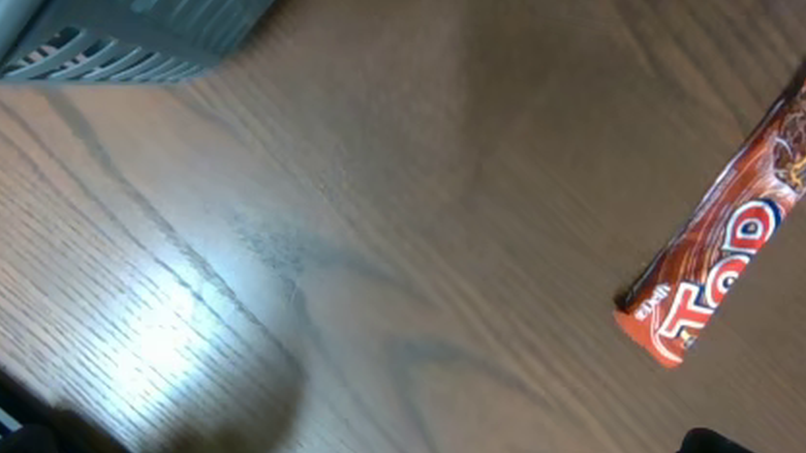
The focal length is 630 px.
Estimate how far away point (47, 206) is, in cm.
37.2
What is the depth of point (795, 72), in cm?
35.8
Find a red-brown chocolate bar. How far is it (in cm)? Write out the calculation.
Pixel: (805, 134)
Edges: (710, 190), (769, 237)
Apparent size = √((769 - 710)² + (237 - 190)²) = 75 px
Actual size ≈ 4.0 cm
Distance = focal length × actual size / apparent size = 630 × 4.0 / 75 = 33.6 cm
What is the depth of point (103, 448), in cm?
38.9
